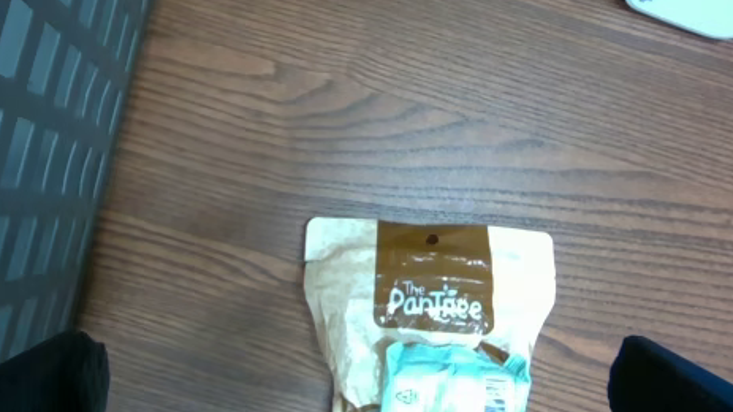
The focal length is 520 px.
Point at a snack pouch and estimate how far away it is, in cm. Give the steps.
Location: (429, 297)
Endpoints: (320, 341), (534, 341)
Span in the image = 534 - 320 = 214 px
Actual span ≈ 12.7 cm
Depth = focal length · actual span / span in the image = 520 · 12.7 / 214 = 30.9 cm
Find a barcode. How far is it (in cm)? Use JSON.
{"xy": [496, 384], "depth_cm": 27.2}
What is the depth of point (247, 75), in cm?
34.1
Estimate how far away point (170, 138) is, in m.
0.333
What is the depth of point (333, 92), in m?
0.343
